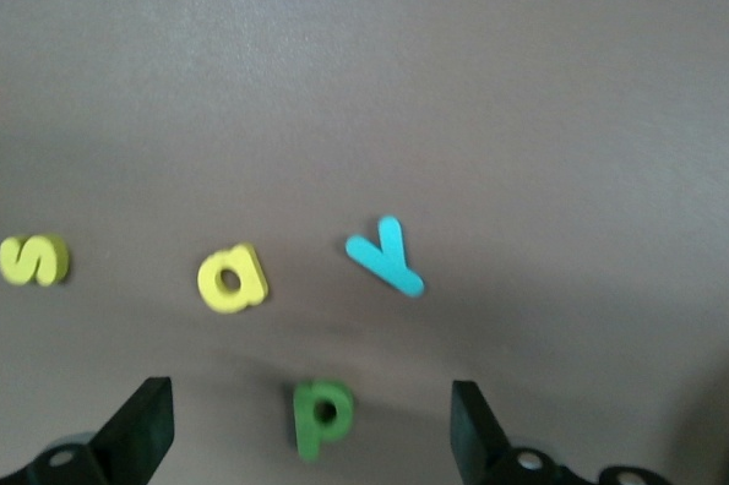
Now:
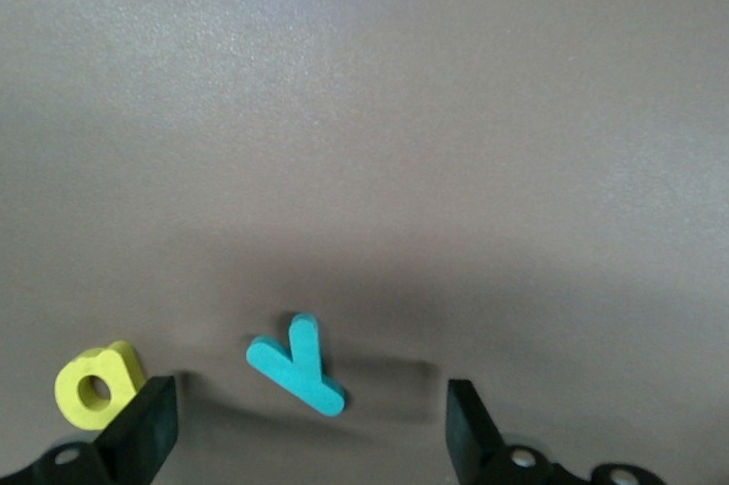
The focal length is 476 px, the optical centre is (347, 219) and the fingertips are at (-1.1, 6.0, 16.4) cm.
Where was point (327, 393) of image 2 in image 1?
[410, 276]
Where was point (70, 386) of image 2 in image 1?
[210, 277]
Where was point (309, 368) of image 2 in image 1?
[395, 257]
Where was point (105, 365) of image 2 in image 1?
[237, 260]
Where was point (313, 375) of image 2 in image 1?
[398, 262]
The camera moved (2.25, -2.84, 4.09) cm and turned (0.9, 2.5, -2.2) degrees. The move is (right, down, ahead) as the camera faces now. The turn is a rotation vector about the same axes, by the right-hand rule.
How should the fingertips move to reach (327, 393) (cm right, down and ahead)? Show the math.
Match in image 1: (410, 276)
Lens distortion: small
Without the rotation = (410, 276) rotated by (-0.9, -2.5, 2.2) degrees = (387, 285)
Parallax in y = 285 - 393 = -108 px
Pixels from centre = 285 - 219 = 66 px
Depth = (focal length * move down - pixels from centre * move ahead) / parallax = (476 * (-2.84) - 66 * 4.09) / (-108) = (-1351.84 - 269.94) / (-108) = -1621.78 / (-108) = 15.0 cm
Right of the camera = (x - centre x) * depth / focal length = (327 - 347) * 15.0 / 476 = -0.6 cm
Down from the camera = (y - centre y) * depth / focal length = (393 - 219) * 15.0 / 476 = 5.5 cm
Offset = (right, down, depth) - fingertips = (-0.6, 5.5, 15.0) - (-1.1, 6.0, 16.4) = (0.5, -0.5, -1.4) cm
Is that point where the fingertips would close? yes
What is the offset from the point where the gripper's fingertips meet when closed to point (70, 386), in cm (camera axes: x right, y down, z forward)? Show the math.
Match in image 1: (210, 277)
Lens distortion: small
Without the rotation = (210, 277) rotated by (-0.9, -2.5, 2.2) degrees = (185, 280)
Parallax in x = 185 - 70 = 115 px
Pixels from centre = 185 - 347 = -162 px
Depth = (focal length * move right - pixels from centre * move ahead) / parallax = (476 * 2.25 - (-162) * 4.09) / 115 = (1071 - (-662.58)) / 115 = 1733.58 / 115 = 15.1 cm
Right of the camera = (x - centre x) * depth / focal length = (70 - 347) * 15.1 / 476 = -8.8 cm
Down from the camera = (y - centre y) * depth / focal length = (386 - 219) * 15.1 / 476 = 5.3 cm
Offset = (right, down, depth) - fingertips = (-8.8, 5.3, 15.1) - (-1.1, 6.0, 16.4) = (-7.7, -0.7, -1.3) cm
Is that point where the fingertips would close? no
